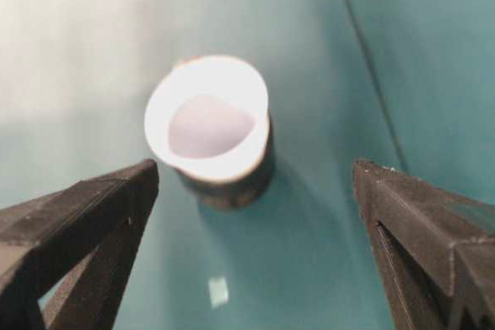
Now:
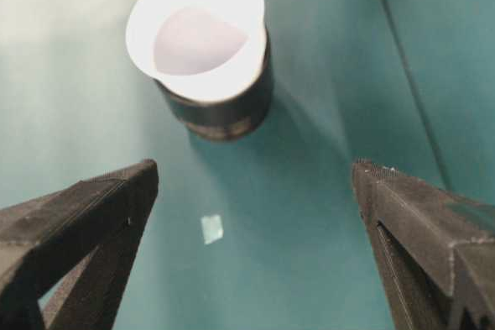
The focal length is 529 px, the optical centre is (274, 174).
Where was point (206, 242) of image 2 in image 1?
[214, 305]
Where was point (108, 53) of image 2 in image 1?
[125, 127]
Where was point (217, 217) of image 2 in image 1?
[223, 279]
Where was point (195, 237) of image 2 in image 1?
[202, 299]
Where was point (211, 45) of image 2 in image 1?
[220, 128]
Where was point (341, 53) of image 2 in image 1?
[336, 129]
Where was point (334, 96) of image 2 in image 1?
[330, 169]
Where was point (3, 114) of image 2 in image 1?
[28, 183]
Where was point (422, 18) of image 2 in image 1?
[410, 98]
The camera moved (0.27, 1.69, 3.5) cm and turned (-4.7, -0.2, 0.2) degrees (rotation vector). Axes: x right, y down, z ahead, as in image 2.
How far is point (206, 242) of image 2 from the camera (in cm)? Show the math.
Same point in image 1: (214, 305)
Lens distortion: small
Corrected for the turn = (214, 305) rotated by (4.7, 0.2, -0.2) degrees = (217, 260)
Parallax in y = 260 - 242 = 18 px
Pixels from centre = 260 - 174 = 86 px
Depth = (focal length * move down - pixels from centre * move ahead) / parallax = (529 * 1.69 - 86 * 3.5) / 18 = (894.01 - 301) / 18 = 593.01 / 18 = 32.9 cm
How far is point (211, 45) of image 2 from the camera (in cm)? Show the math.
Same point in image 1: (220, 128)
Lens distortion: small
Corrected for the turn = (220, 128) rotated by (4.7, 0.2, -0.2) degrees = (221, 84)
Parallax in y = 84 - 45 = 39 px
Pixels from centre = 84 - 174 = -90 px
Depth = (focal length * move down - pixels from centre * move ahead) / parallax = (529 * 1.69 - (-90) * 3.5) / 39 = (894.01 - (-315)) / 39 = 1209.01 / 39 = 31.0 cm
